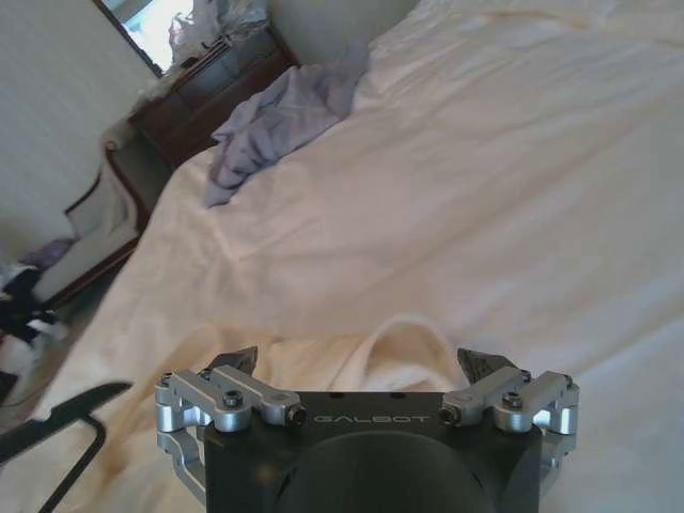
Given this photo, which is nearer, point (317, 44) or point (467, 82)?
point (467, 82)

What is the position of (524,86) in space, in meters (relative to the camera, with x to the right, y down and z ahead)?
(0.242, -0.224, 0.534)

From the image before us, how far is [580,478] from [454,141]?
42.0 cm

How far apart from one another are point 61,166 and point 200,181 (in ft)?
9.364

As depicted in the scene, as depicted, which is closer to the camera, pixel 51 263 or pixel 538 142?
pixel 538 142

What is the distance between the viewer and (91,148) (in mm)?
3330

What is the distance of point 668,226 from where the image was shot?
289 millimetres

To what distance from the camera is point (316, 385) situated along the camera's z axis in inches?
14.05

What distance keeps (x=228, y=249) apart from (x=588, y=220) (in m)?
0.563

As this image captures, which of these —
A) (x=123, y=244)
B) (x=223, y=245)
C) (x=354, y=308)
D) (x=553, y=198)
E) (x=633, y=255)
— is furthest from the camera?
(x=123, y=244)

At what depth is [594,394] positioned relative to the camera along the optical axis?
9.72 inches

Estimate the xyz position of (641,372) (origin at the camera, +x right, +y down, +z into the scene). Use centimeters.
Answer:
(17.7, 6.6, 24.0)

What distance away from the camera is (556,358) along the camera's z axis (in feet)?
0.899

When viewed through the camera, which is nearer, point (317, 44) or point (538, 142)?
point (538, 142)

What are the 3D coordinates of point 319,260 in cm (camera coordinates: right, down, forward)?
(-2.3, 0.1, 54.2)

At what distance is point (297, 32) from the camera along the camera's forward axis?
307.5cm

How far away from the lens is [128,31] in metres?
2.911

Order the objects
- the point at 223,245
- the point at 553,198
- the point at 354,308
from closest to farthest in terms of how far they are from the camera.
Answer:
the point at 553,198
the point at 354,308
the point at 223,245

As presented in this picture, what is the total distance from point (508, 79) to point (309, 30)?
115.24 inches

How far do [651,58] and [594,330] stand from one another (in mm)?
337

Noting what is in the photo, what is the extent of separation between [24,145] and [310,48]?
2381 millimetres

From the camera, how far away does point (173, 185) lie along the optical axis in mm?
1414

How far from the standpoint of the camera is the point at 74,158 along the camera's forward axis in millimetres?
3365
